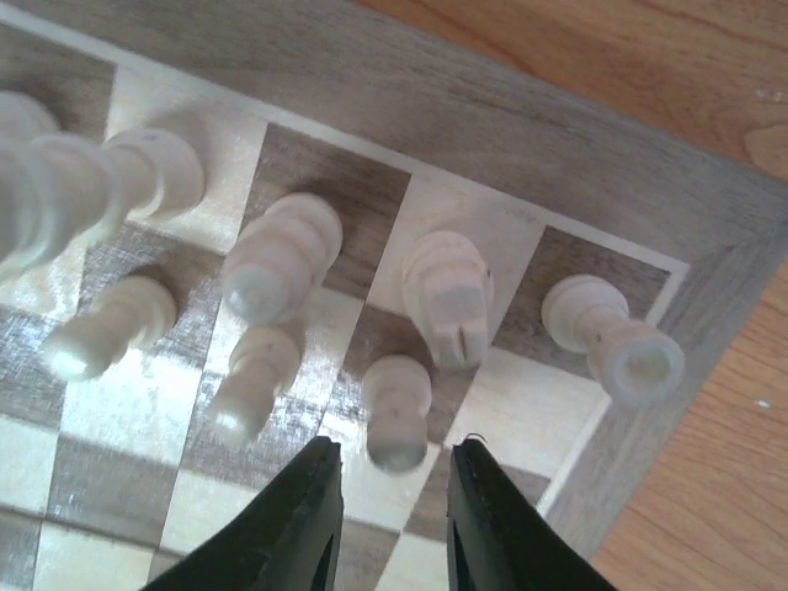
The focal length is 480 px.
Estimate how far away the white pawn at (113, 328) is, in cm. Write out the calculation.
Real size ≈ 2.9 cm
Opposite edges: (55, 375), (164, 288)
Size in pixels = √((164 − 55)² + (375 − 288)²) = 139 px
Depth = focal length × real size ÷ size in pixels = 480 × 2.9 ÷ 139 = 10.0 cm
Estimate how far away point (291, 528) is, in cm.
6.5
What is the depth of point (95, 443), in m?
0.12
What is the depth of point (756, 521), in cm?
16.1
